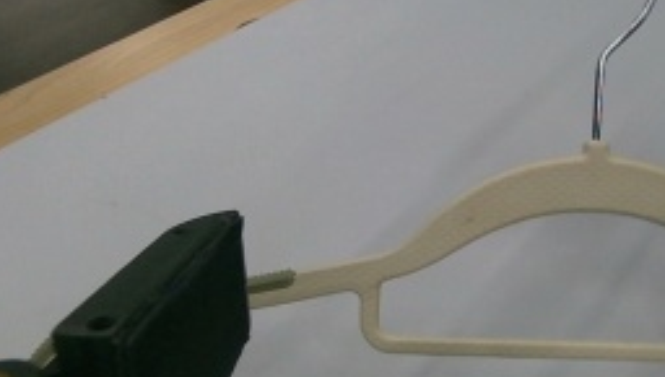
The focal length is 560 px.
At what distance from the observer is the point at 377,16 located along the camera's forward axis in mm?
453

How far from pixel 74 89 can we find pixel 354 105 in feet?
0.724

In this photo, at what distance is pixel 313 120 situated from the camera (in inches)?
14.43

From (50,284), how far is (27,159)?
0.343 ft

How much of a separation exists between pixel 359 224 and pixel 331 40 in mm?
187

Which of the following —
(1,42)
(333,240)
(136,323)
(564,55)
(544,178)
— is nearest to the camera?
(136,323)

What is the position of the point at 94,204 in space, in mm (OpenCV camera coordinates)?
(-130, 9, 331)

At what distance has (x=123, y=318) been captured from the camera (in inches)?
2.79

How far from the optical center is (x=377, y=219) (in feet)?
0.988

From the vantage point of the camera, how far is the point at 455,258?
0.275m

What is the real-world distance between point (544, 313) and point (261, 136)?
0.201 meters

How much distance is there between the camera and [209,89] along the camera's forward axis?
400 mm

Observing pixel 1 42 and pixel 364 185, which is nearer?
pixel 364 185

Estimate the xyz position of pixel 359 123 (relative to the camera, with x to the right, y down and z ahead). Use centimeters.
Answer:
(1.9, -4.1, 36.0)

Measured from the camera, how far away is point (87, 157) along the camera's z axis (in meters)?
0.360

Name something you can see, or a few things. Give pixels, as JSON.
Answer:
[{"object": "hanger", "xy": [520, 193]}]

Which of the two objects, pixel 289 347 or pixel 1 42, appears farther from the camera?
pixel 1 42

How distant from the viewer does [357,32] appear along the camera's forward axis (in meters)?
0.438
